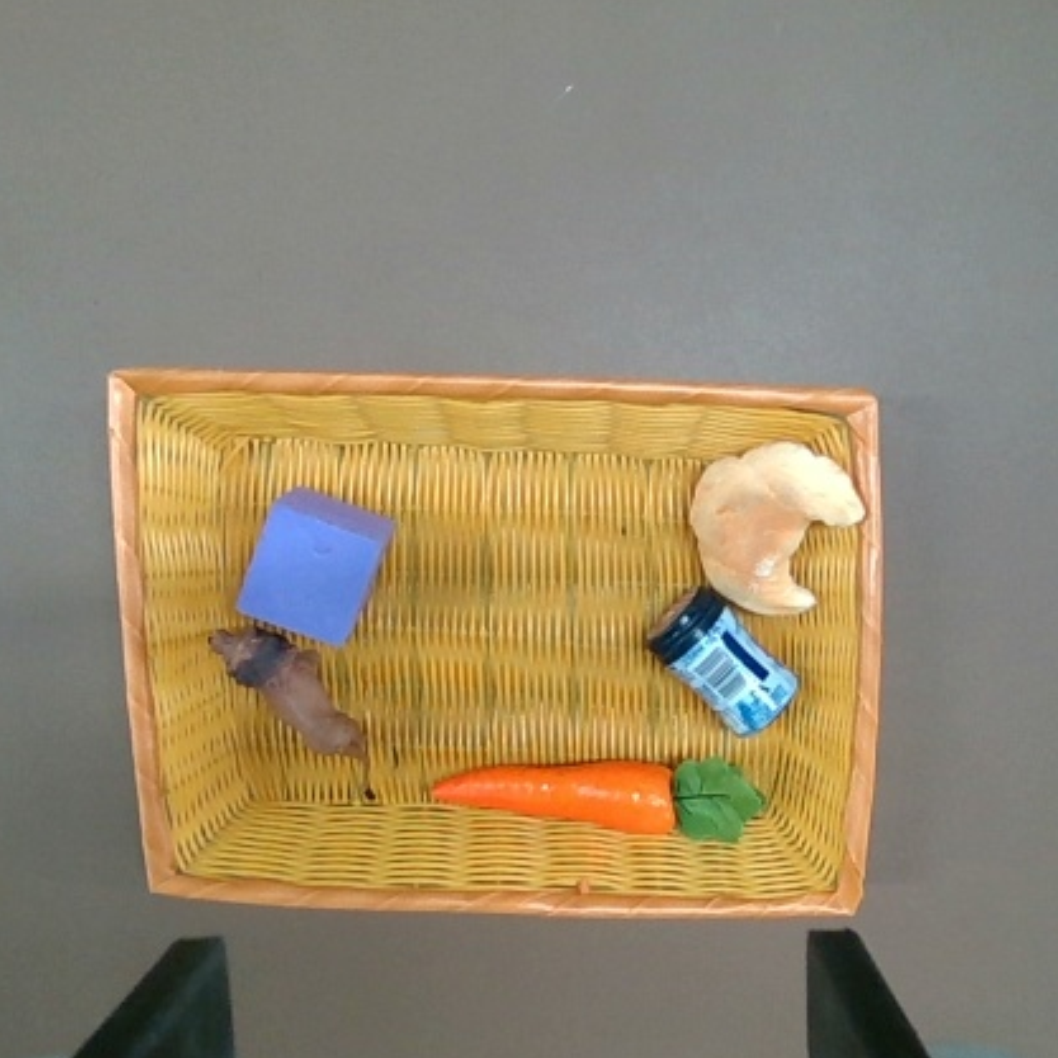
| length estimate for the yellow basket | 15.7 in |
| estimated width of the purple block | 2.5 in |
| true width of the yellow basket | 11.2 in |
